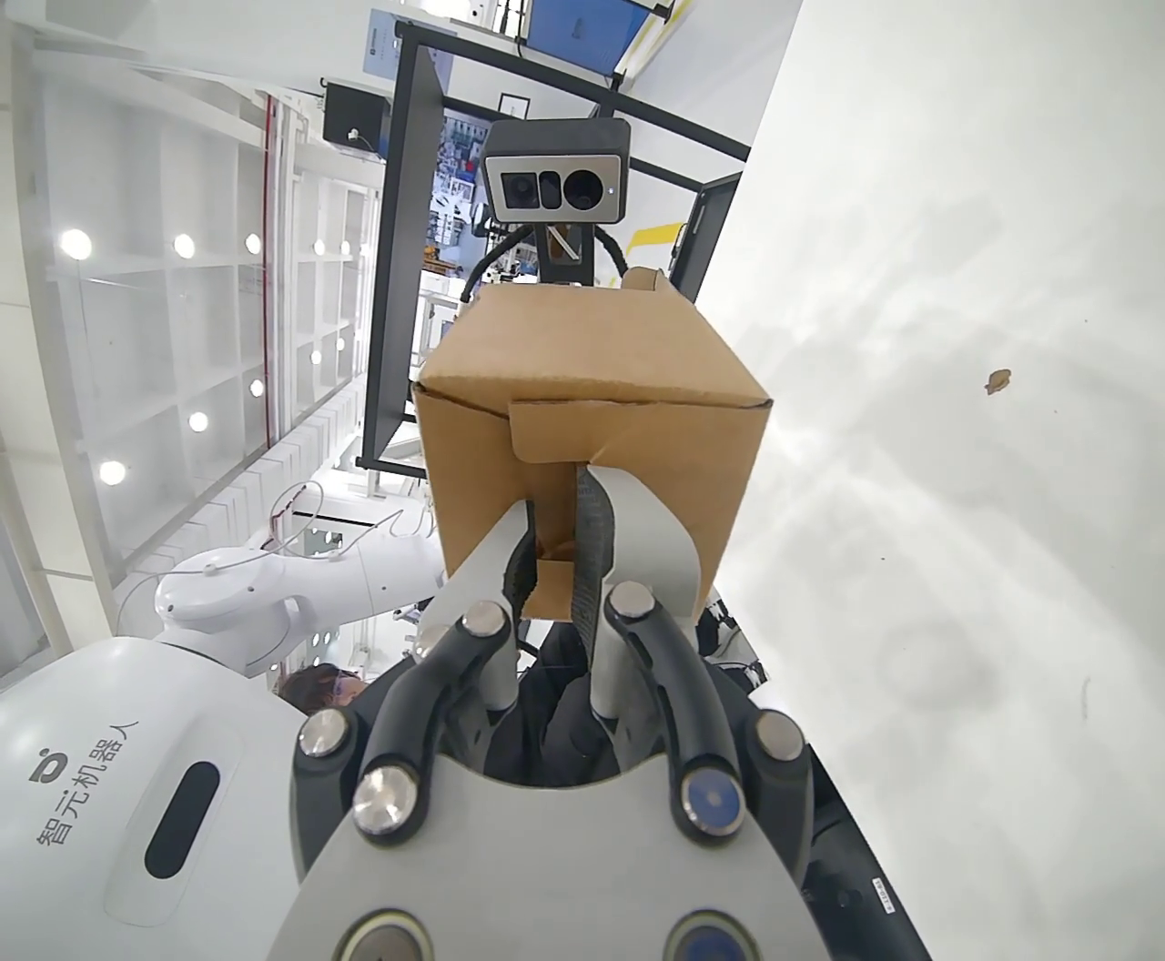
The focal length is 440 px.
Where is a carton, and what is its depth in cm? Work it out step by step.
Location: (543, 381)
Opposite edges: (428, 470), (768, 410)
Apparent size = √((768 − 428)² + (470 − 410)²) = 345 px
Physical size ≈ 9.5 cm
Depth = focal length × physical size ÷ apparent size = 440 × 9.5 ÷ 345 = 12.1 cm
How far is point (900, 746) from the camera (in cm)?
23.8
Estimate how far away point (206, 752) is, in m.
0.289
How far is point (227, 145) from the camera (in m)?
3.716
